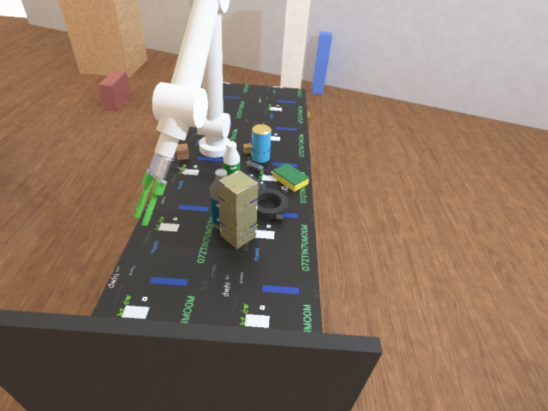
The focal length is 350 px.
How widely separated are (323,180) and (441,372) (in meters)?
1.35

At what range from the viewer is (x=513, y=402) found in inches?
53.53

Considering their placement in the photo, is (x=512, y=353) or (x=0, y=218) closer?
(x=512, y=353)

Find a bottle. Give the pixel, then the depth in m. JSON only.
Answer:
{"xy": [231, 158], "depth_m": 1.055}

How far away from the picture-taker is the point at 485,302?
1.71m

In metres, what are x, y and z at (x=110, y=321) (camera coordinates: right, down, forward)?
(-0.195, 0.138, 0.414)

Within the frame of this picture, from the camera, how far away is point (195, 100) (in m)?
0.74

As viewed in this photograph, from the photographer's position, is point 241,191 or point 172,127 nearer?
point 172,127

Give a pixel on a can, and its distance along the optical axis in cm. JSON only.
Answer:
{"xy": [260, 143], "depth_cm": 118.4}

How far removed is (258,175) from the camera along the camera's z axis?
1.19 metres

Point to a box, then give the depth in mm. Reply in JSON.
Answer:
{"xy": [237, 208], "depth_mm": 833}

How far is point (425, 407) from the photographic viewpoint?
1.32 meters

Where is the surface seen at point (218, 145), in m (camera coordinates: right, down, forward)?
(-0.198, -0.214, 1.245)

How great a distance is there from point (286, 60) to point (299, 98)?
1.05 m

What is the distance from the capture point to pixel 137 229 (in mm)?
956

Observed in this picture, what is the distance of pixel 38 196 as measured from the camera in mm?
2094

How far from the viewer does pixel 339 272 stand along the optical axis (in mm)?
1795

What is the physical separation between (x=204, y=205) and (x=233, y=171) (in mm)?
140

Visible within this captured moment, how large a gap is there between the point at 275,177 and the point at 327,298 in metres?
0.78

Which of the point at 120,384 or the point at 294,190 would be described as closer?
the point at 120,384
